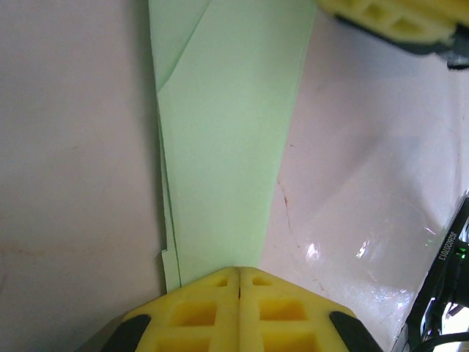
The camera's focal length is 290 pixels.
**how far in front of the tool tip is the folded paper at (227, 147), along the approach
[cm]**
about 1.1 cm

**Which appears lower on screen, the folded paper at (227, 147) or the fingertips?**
the fingertips

